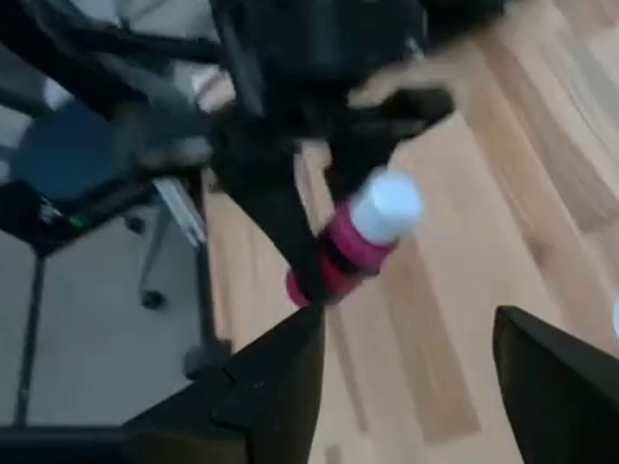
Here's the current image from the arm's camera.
(1) I need to know which is nearer the camera, the spot at (600,230) or the spot at (214,343).
Solution: The spot at (600,230)
(2) Give me the depth of the spot at (155,191). [meters]
Solution: 0.695m
(3) Guess how far the spot at (232,277) is from the lens. [meters]
Solution: 0.572m
(4) I'm trying to tell which is farther from the camera, the spot at (509,335) or the spot at (142,257).
Solution: The spot at (142,257)
(5) Depth of the spot at (293,51) from the viewer? [meters]
Solution: 0.231m
